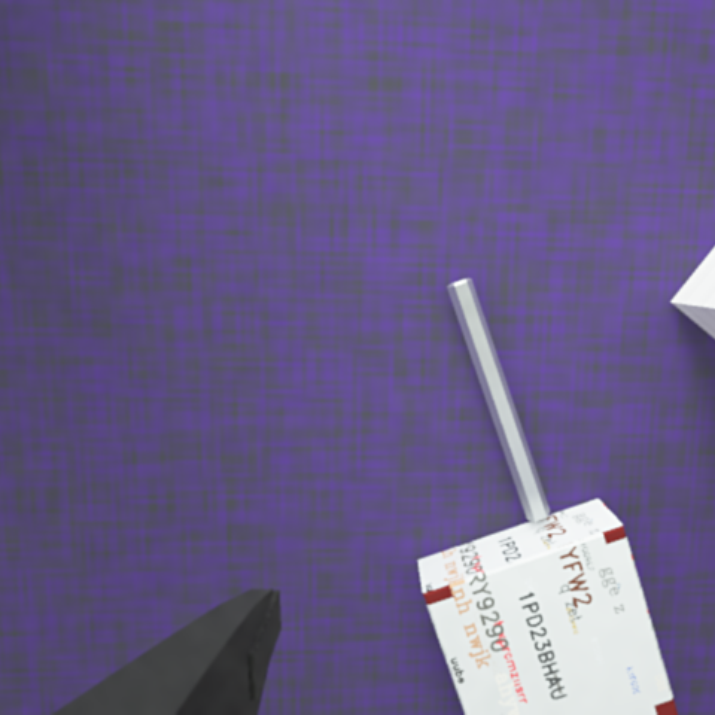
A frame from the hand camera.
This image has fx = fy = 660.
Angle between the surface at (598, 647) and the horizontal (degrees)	0
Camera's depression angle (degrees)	82
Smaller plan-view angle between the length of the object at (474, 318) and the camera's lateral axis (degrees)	70
